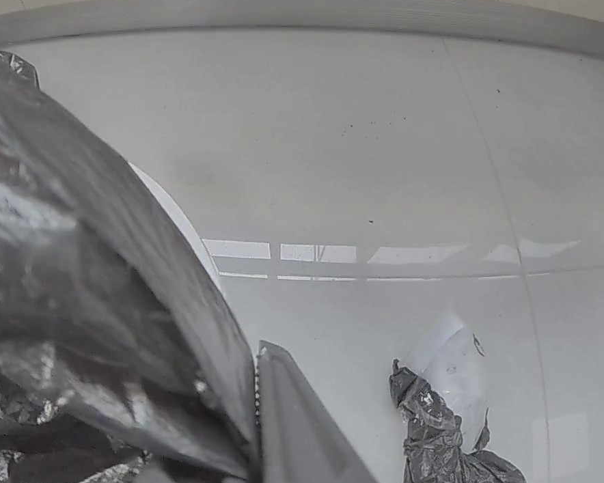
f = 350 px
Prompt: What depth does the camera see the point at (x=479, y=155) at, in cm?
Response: 46.9 cm

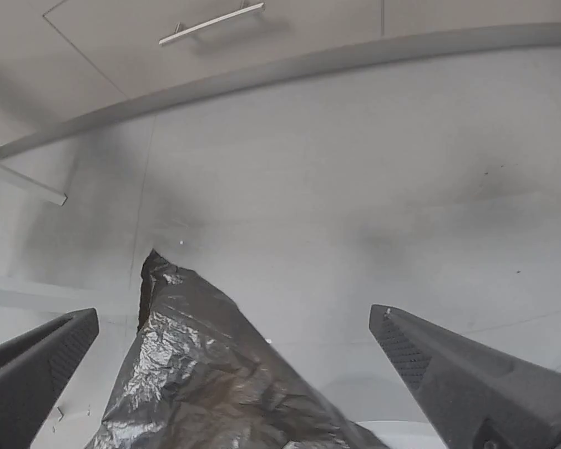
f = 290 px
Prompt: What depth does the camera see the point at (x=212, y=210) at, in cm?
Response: 48.4 cm

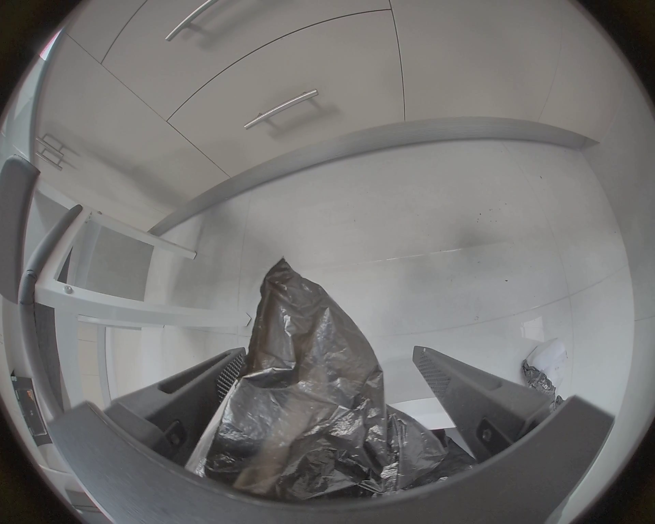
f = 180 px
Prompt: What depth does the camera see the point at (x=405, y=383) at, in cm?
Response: 26.3 cm

